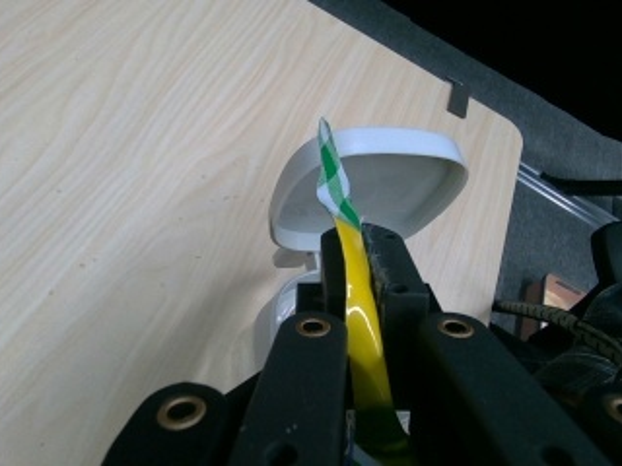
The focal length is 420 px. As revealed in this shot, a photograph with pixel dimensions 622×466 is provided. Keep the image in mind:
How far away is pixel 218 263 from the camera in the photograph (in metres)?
0.296

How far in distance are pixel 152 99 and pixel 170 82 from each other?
0.079 feet

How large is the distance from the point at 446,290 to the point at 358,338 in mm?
281

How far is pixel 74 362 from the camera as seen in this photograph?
24.6 centimetres

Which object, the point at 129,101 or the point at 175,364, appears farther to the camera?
the point at 129,101

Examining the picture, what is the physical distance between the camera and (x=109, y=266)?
0.274 meters

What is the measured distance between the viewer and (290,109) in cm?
37.4

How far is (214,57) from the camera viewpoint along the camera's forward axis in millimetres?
374

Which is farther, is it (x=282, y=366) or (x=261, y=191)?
(x=261, y=191)

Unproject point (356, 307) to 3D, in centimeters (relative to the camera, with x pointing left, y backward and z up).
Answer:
(-0.9, -8.4, -1.5)

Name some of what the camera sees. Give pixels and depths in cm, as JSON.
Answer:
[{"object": "green-and-white checked strip", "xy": [331, 175], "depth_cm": 11.2}, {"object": "white hinged case", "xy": [376, 191], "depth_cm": 17.9}]

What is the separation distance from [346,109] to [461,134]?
12.4 centimetres

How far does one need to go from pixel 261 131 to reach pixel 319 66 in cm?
10.4

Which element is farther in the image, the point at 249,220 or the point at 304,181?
the point at 249,220

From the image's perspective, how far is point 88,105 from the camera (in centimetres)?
31.9

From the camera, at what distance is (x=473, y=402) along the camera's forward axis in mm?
54

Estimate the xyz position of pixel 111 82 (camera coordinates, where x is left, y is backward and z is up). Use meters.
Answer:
(0.156, -0.333, 0.118)

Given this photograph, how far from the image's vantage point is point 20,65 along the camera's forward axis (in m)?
0.317
